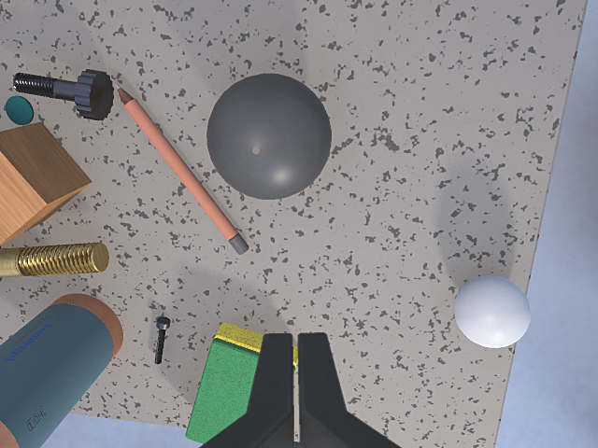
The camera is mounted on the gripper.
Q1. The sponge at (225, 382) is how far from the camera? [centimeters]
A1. 33.2 centimeters

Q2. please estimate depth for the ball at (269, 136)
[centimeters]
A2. 22.9 centimeters

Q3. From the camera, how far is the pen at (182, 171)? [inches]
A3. 11.9 inches

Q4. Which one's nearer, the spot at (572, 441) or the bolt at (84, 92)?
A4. the bolt at (84, 92)

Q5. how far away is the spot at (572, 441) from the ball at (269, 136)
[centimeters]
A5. 157.1 centimeters

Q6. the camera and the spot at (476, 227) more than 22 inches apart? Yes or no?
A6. no

